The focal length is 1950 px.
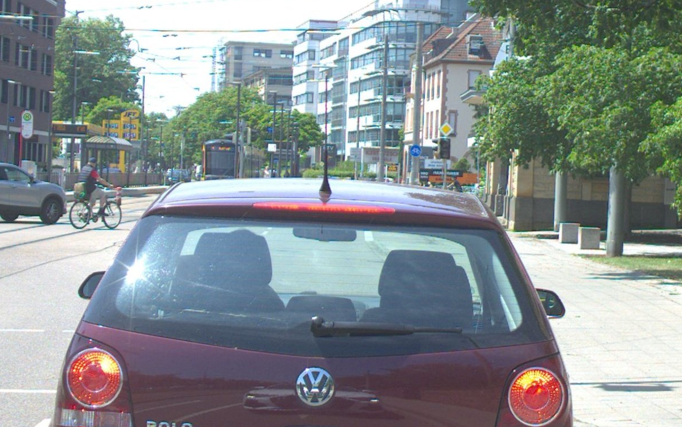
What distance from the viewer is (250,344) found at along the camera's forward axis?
5.52 m

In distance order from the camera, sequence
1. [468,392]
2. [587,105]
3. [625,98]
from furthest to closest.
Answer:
[587,105], [625,98], [468,392]

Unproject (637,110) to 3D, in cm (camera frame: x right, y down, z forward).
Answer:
(594, -203, 3895)

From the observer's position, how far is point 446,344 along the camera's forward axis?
583 cm

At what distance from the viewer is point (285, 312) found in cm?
650

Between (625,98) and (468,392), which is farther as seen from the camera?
(625,98)

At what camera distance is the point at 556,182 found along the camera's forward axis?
195 ft

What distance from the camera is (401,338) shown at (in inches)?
240

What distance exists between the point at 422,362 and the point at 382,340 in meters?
0.14

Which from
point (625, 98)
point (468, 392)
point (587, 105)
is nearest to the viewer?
point (468, 392)

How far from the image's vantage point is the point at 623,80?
40943 millimetres

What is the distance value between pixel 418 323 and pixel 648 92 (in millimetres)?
33874

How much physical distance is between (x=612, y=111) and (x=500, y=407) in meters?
35.4

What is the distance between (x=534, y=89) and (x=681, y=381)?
37.1 meters

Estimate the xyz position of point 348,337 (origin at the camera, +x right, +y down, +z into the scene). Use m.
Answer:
(0.02, 0.37, 5.82)

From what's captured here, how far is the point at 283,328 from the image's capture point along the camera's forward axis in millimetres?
6769

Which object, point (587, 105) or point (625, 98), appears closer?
point (625, 98)

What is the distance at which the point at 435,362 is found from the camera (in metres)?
5.30

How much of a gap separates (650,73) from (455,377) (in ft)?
114

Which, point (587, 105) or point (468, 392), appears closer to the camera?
point (468, 392)

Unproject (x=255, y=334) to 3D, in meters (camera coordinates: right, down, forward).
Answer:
(-0.29, 0.42, 6.77)

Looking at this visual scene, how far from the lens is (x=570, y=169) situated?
2014 inches

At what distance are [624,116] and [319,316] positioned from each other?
3385 centimetres
